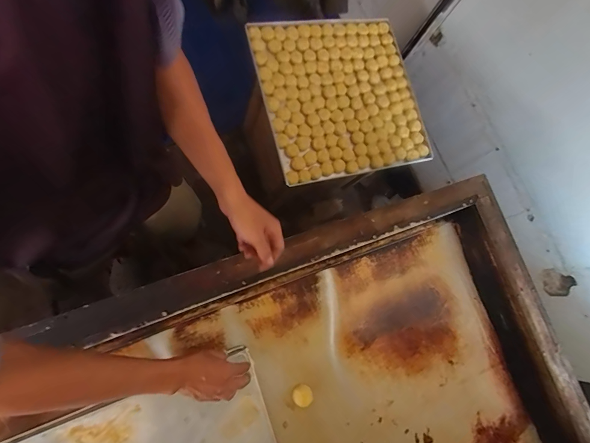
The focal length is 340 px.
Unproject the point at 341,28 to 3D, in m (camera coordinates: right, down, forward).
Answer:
(0.149, -0.617, 1.073)

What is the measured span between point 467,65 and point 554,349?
0.965 meters

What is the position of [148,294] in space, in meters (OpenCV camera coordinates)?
(-0.266, 0.132, 0.607)

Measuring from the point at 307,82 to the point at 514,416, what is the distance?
103.8cm

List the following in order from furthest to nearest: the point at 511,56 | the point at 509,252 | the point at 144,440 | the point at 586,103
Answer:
the point at 511,56 → the point at 586,103 → the point at 509,252 → the point at 144,440

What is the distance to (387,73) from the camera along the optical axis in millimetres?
1101

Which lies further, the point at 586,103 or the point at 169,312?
the point at 586,103

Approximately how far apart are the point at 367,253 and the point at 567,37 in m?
0.790

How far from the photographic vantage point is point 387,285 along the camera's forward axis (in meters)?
0.795

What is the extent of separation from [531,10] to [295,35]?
0.772 meters

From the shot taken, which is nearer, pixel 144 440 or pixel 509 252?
pixel 144 440

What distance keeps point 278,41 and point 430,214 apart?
68.9 centimetres

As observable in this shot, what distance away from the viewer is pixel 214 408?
2.044 ft

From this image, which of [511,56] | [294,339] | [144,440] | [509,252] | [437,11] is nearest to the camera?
[144,440]

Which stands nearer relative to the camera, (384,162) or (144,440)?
(144,440)

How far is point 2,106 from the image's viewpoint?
239mm

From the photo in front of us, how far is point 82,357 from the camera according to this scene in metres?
0.414

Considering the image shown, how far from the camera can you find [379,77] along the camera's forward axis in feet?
3.587

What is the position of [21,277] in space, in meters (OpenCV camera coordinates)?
(-0.526, 0.107, 0.644)

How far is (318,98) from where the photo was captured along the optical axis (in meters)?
1.027

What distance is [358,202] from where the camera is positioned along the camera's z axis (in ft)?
5.446

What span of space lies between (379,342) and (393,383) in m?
0.091

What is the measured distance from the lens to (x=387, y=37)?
1122 millimetres
